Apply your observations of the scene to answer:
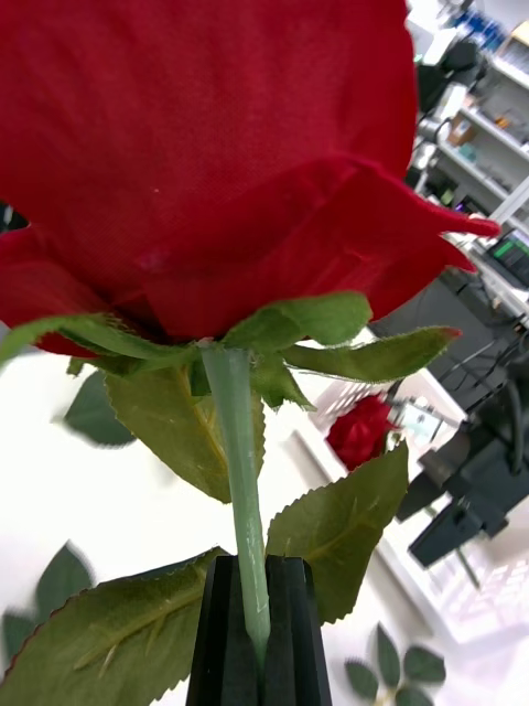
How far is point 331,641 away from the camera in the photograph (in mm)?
448

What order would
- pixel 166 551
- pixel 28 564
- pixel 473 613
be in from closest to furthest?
pixel 28 564 → pixel 166 551 → pixel 473 613

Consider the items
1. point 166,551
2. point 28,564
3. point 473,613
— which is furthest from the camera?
point 473,613

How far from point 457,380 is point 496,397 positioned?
9.489 ft

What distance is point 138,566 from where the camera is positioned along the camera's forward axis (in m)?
0.400

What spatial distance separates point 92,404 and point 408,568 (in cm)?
41.7

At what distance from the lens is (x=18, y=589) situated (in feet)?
1.115

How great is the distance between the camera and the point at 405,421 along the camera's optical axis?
41.1 centimetres

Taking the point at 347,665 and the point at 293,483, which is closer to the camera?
the point at 347,665

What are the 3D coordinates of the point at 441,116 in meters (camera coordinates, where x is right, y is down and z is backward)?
(0.803, -1.062, -1.918)

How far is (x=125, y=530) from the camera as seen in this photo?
0.416m

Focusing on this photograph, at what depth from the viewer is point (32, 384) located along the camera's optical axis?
468 millimetres

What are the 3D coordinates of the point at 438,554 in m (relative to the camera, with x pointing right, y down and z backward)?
(0.153, 0.175, -0.373)

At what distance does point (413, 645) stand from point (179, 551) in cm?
30.3

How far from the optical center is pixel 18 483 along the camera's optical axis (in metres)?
0.393

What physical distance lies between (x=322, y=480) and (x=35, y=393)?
1.253 feet

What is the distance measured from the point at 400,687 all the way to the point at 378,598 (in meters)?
0.088

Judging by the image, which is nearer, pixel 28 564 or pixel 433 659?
pixel 28 564

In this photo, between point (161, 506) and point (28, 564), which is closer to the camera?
point (28, 564)

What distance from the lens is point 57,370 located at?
0.499 meters

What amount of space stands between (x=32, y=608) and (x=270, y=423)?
36.5 centimetres

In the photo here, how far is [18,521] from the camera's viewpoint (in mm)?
372

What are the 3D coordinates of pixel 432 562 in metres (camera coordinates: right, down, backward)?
(0.149, 0.183, -0.375)
